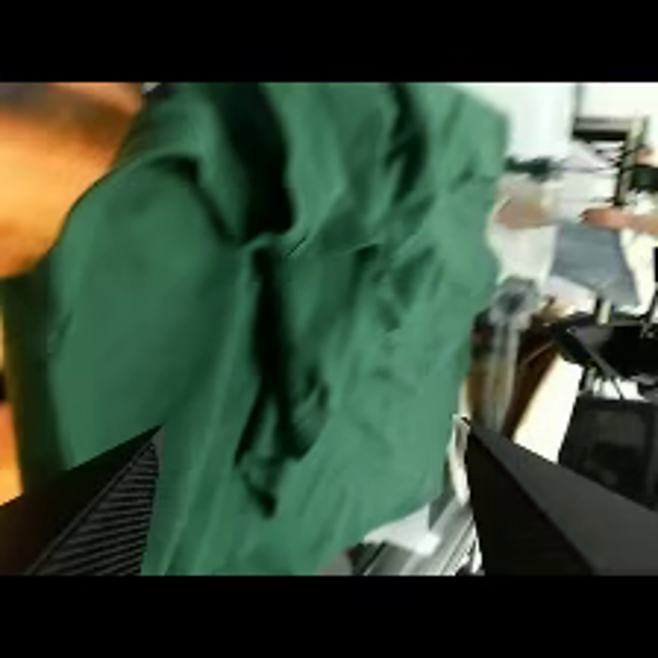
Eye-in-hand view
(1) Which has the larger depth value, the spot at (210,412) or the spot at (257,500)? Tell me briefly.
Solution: Probably the spot at (257,500).
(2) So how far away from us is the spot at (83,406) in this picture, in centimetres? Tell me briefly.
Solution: Depth: 25.7 cm.
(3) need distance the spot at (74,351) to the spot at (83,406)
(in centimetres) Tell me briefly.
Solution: The distance is about 2.2 cm.
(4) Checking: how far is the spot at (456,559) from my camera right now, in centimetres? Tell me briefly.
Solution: Roughly 90.8 cm from the viewpoint.
